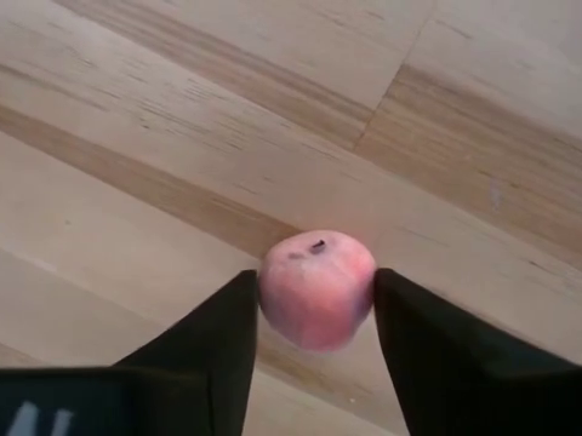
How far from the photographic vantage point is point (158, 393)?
0.042 meters

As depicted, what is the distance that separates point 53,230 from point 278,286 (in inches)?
3.41

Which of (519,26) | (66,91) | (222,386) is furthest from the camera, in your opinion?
(66,91)

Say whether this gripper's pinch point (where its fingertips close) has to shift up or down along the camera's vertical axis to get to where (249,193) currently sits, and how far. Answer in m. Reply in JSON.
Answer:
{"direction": "up", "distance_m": 0.026}

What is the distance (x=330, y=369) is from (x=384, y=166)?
7.7 cm

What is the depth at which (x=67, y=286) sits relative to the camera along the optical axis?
0.144m

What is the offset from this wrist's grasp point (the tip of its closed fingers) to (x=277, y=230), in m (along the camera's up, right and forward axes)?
(0.015, -0.013, 0.016)

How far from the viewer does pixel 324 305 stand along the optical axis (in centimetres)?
10.2

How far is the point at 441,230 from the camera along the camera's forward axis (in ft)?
0.388

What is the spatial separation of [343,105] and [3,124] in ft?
0.351

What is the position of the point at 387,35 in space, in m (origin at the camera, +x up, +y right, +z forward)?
(0.046, 0.024, 0.100)

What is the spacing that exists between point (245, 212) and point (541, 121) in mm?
85

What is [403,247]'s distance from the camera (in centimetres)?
12.2

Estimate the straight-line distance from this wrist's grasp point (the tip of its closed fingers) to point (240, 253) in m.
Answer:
0.033

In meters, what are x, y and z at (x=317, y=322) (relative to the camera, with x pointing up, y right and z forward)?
(-0.027, 0.007, 0.103)

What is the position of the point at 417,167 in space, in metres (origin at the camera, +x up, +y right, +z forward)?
(0.014, 0.036, 0.112)

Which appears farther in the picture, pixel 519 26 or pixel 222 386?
pixel 519 26

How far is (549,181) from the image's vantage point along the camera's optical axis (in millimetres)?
109

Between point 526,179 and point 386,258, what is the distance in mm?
45

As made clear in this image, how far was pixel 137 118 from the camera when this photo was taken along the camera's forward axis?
117 millimetres

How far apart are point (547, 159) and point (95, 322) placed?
0.526 feet

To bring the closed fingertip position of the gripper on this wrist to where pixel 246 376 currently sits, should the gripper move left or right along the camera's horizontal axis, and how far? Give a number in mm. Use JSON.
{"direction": "left", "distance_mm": 18}

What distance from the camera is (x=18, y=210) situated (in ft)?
0.441

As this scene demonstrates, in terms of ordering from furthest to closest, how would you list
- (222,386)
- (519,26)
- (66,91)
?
(66,91)
(519,26)
(222,386)

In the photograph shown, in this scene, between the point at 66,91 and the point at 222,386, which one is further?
the point at 66,91

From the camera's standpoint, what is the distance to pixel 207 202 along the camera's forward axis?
0.124m

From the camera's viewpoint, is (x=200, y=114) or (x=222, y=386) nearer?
(x=222, y=386)
